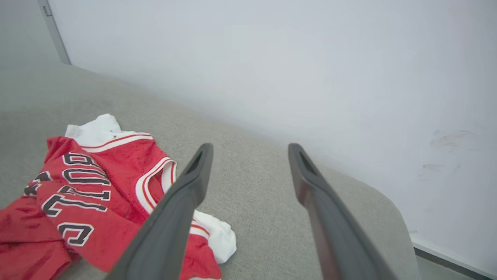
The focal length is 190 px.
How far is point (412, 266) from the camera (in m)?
0.305
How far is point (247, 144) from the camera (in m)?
0.446
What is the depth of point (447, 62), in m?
0.371
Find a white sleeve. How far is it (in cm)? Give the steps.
Location: (221, 234)
Opposite edges: (208, 214), (230, 256)
Size in the image = √((230 − 208)² + (256 − 214)²) = 47 px
Actual size ≈ 6.2 cm
Depth = focal length × actual size / size in the image = 190 × 6.2 / 47 = 25.1 cm
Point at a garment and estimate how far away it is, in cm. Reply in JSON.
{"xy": [87, 203], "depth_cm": 22.2}
